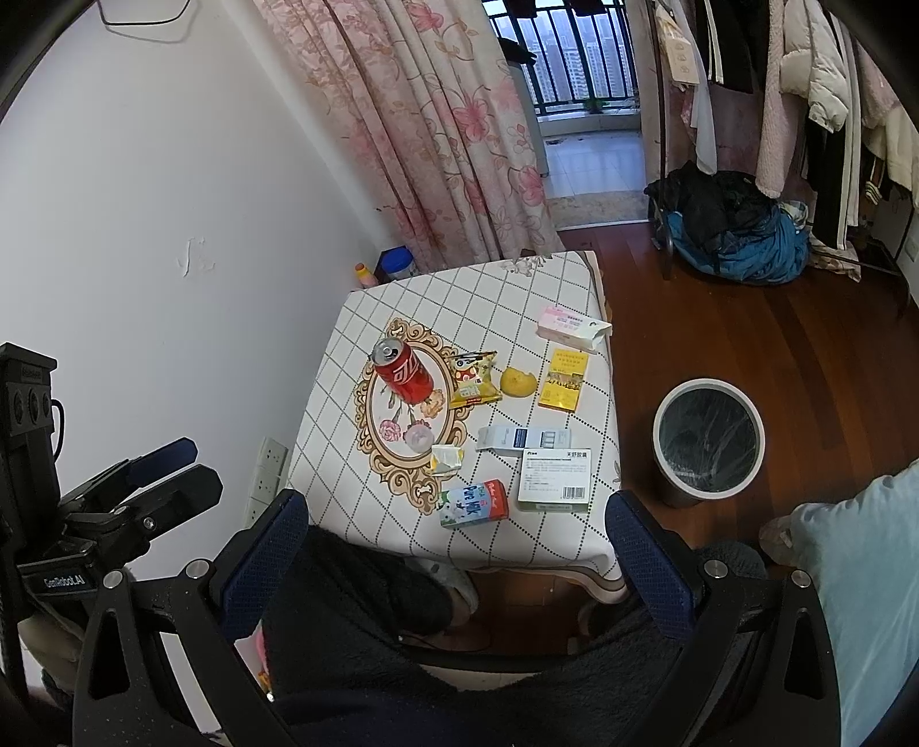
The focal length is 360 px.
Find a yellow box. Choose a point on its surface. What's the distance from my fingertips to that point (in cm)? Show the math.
Where the fingertips would meet: pixel (460, 488), depth ~ 12.9 cm
Yellow box: pixel (564, 380), depth ~ 51.7 cm
Ahead = object depth - fingertip depth = 51.7 - 12.9 = 38.8 cm
Right of the fingertips ~ 16.1 cm
Down from the fingertips ~ -5.2 cm
Distance = sqrt(ahead**2 + right**2 + down**2) = sqrt(38.8**2 + 16.1**2 + (-5.2)**2) = 42.3 cm
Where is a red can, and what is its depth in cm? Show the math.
Position in the image: (402, 374)
Edges: (385, 383), (418, 359)
Size in pixels = sqrt((418 - 385)**2 + (383 - 359)**2) = 41 px
Actual size ~ 6.3 cm
Distance = focal length * actual size / size in pixels = 360 * 6.3 / 41 = 55.3 cm
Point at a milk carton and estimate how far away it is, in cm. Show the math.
Position in the image: (474, 503)
Edges: (438, 510), (507, 497)
Size in pixels = sqrt((507 - 438)**2 + (510 - 497)**2) = 70 px
Actual size ~ 9.2 cm
Distance = focal length * actual size / size in pixels = 360 * 9.2 / 70 = 47.3 cm
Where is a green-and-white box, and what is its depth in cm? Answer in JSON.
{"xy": [555, 480], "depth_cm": 40.0}
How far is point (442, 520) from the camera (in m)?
0.45
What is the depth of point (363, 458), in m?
0.58
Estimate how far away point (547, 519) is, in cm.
43.4
